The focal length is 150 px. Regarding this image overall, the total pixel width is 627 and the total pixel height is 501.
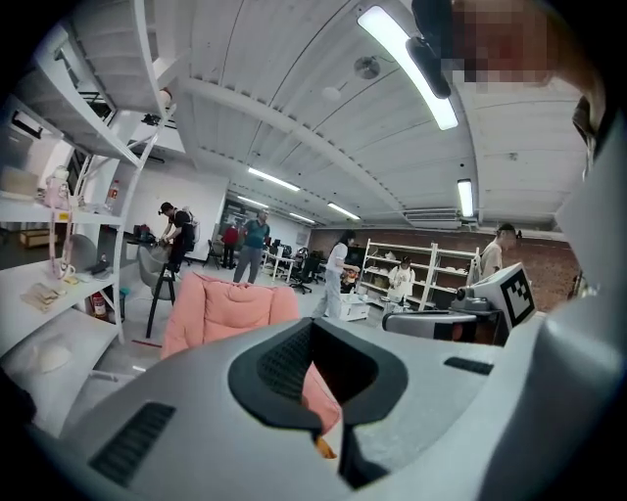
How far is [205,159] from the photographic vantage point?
3.143m

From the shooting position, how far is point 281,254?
4.513 metres

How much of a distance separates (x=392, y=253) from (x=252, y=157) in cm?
461.5

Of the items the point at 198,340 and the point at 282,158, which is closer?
the point at 198,340

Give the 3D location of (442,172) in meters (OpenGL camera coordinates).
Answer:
(2.218, 1.294, -1.872)

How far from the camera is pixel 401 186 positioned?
2765mm

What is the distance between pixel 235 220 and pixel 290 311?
5607 millimetres

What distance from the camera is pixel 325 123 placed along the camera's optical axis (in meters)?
1.739

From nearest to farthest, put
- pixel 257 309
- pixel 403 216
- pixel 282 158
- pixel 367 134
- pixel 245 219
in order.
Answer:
pixel 257 309 < pixel 367 134 < pixel 282 158 < pixel 403 216 < pixel 245 219

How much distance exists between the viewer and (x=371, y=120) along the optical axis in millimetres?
1486

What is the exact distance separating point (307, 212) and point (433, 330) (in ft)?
18.285

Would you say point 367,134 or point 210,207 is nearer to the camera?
point 367,134

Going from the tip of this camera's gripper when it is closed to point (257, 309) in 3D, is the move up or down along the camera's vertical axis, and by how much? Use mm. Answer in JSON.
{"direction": "down", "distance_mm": 290}

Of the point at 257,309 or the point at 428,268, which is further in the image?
the point at 428,268

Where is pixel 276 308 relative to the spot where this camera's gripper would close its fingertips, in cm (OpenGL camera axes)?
(-21.3, -29.9, -70.4)

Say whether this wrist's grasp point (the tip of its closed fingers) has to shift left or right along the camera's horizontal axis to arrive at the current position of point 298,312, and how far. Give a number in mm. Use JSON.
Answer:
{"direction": "left", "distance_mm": 88}

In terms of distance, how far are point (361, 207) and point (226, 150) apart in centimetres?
410.4

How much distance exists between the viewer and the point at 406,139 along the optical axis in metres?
1.581

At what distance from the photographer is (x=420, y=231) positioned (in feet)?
12.693

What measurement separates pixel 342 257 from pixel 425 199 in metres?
2.685

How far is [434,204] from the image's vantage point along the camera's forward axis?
2933mm

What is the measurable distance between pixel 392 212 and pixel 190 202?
235.35 inches

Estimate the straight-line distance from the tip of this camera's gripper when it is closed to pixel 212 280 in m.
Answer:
0.824

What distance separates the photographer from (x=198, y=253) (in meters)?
3.838

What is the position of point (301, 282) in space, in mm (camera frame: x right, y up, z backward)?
(-305, -962, -4114)

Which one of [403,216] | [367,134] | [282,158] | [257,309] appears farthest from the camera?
[403,216]

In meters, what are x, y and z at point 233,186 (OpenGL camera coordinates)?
(-2.889, 2.295, -4.867)
